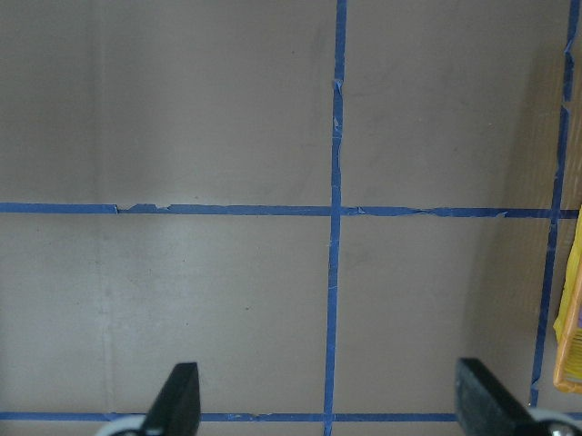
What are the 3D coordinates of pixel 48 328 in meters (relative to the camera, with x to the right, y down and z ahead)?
(-0.271, 0.124, 0.458)

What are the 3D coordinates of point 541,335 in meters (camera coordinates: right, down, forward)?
(0.275, 0.136, 0.470)

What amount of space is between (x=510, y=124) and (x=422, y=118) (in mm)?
93

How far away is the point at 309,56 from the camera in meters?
0.422

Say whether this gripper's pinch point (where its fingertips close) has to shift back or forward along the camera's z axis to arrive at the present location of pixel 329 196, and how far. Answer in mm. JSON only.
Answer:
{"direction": "forward", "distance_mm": 283}

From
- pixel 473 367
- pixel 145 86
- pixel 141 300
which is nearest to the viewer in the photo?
pixel 473 367

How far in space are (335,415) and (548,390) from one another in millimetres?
247

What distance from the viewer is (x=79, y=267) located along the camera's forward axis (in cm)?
44.9

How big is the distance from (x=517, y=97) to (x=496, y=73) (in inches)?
1.36

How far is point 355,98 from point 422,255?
0.182 metres

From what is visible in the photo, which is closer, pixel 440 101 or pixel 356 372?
pixel 440 101

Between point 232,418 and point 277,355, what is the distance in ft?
0.302

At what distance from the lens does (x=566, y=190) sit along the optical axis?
447 millimetres

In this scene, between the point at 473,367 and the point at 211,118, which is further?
the point at 211,118

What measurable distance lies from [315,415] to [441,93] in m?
0.379

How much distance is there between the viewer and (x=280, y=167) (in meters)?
0.438

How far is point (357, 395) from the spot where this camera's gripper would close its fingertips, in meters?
0.352

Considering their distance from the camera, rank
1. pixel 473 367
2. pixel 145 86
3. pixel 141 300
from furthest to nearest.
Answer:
1. pixel 141 300
2. pixel 145 86
3. pixel 473 367

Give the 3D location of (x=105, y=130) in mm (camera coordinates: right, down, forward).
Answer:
(-195, -87, 429)

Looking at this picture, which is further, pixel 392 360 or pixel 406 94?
pixel 392 360

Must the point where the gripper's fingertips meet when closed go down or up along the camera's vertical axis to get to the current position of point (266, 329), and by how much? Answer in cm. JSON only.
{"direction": "down", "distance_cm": 6.6}

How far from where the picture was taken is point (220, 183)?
1.439 feet

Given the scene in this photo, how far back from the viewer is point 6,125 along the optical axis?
42.7cm

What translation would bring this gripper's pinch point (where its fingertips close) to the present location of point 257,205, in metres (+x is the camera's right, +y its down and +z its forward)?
(-0.052, -0.070, 0.283)

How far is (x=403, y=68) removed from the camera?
0.426 meters

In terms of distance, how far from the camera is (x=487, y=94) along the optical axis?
0.431 meters

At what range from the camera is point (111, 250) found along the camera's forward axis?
0.447 metres
